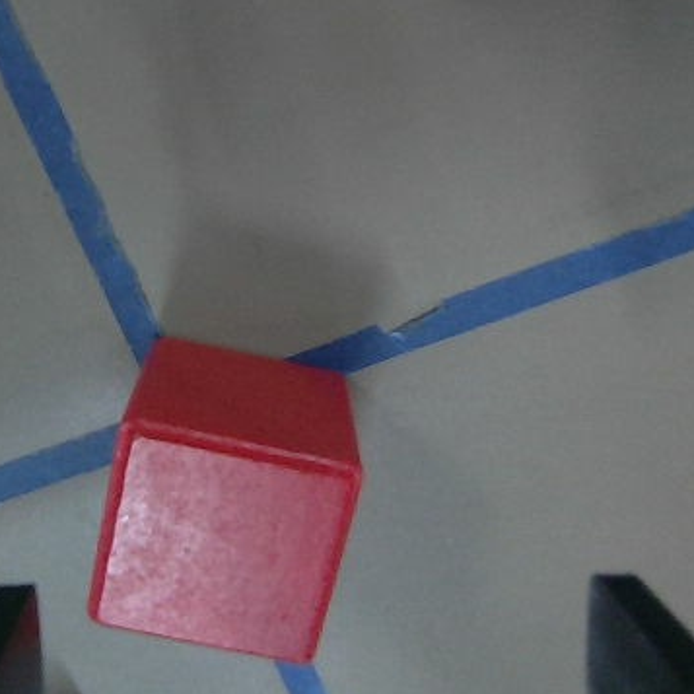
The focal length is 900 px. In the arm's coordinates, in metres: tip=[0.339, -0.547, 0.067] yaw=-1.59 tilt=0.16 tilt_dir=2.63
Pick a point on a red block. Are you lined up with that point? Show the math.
Red block: at (234, 486)
Where the gripper would land: (310, 541)
Offset right in the picture ≈ -0.015 m
Offset up in the picture ≈ 0.012 m
Picture right, in the arm's axes = (cos(yaw), sin(yaw)) = (cos(-1.59), sin(-1.59)) = (-0.019, -1.000)
Picture up, in the arm's axes = (-sin(yaw), cos(yaw)) = (1.000, -0.019)
Move = offset right × picture right + offset up × picture up = -0.015 × (-0.019, -1.000) + 0.012 × (1.000, -0.019) = (0.012, 0.015) m
Target = tip + move = (0.339, -0.547) + (0.012, 0.015) = (0.351, -0.532) m
Distance to move = √(0.012² + 0.015²) = 0.019 m
Lined up (within 0.02 m)? 0.019 < 0.02, so yes
